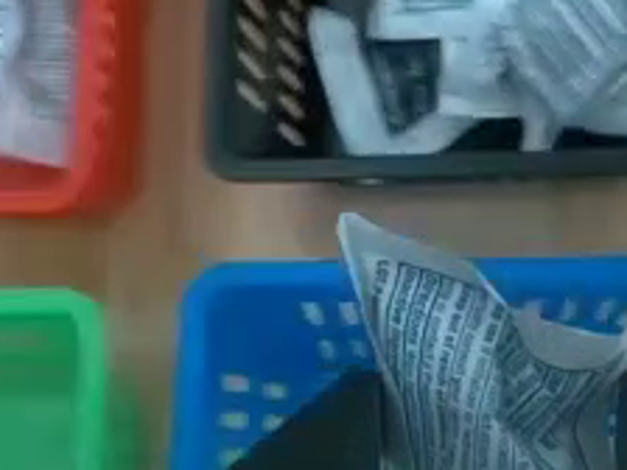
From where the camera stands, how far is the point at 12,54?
0.731ft

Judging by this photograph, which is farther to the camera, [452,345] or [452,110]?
[452,110]

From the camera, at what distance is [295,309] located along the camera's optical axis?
0.17 metres

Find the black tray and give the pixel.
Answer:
[496, 138]

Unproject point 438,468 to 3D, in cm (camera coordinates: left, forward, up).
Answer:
(-1.5, 10.7, -2.8)

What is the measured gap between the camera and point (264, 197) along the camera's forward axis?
227 mm

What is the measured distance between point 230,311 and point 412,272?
0.07 m

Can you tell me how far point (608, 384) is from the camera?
101 millimetres

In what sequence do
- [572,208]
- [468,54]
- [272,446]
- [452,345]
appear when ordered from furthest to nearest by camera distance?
[572,208] → [468,54] → [452,345] → [272,446]

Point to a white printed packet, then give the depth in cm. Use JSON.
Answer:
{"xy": [471, 415], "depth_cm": 10.4}

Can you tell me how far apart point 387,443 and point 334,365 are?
0.09 m

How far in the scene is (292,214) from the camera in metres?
0.23

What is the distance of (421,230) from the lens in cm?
21.8

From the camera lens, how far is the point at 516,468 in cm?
10.6

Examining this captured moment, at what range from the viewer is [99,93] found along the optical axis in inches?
7.04

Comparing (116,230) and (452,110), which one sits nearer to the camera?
(452,110)

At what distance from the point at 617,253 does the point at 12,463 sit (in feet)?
0.49

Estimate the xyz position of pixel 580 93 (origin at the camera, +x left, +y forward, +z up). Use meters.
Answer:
(-0.058, 0.192, 0.031)

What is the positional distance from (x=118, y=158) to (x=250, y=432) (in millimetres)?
74
